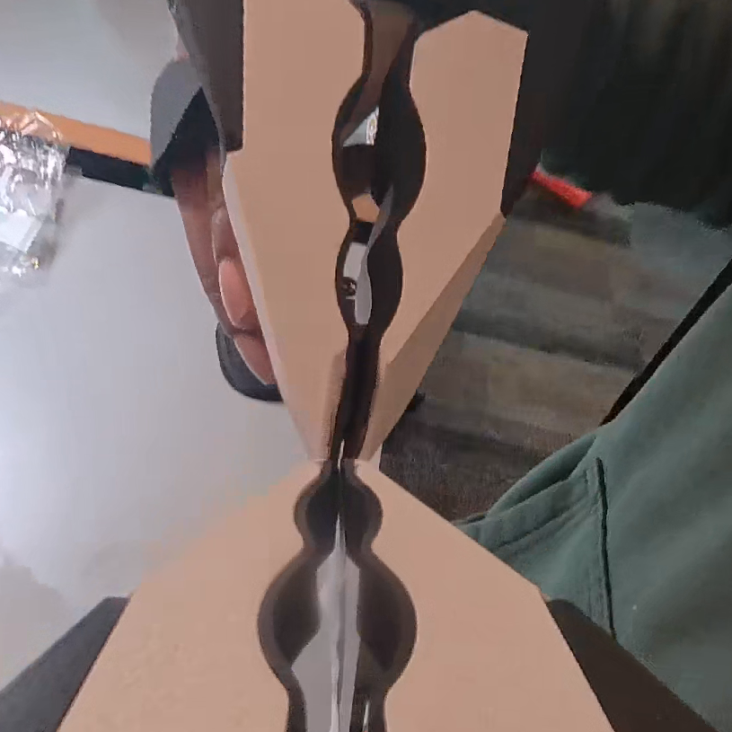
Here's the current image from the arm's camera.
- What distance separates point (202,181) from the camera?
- ~19.4cm
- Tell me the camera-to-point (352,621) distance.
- ~59.0cm
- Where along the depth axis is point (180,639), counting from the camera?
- ~8.3cm
